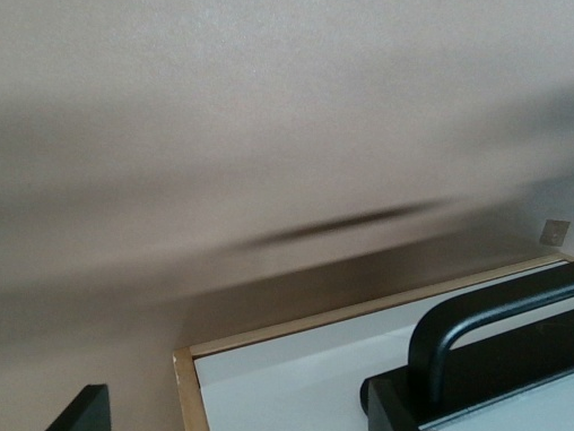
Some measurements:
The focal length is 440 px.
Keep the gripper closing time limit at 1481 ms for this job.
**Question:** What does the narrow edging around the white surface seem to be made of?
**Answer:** Light-coloured wood

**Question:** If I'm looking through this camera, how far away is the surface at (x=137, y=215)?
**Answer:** 25.9 cm

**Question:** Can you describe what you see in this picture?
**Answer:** A white surface with a light wooden edge sits against a plain beige-grey background with soft shadows, with a black curved handle-like part at the lower right and a dark tip at the lower left.

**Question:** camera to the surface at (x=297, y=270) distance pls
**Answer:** 31.0 cm

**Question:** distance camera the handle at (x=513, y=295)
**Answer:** 19.8 cm

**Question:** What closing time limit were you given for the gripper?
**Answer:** The gripper closing time limit is 1481 ms.

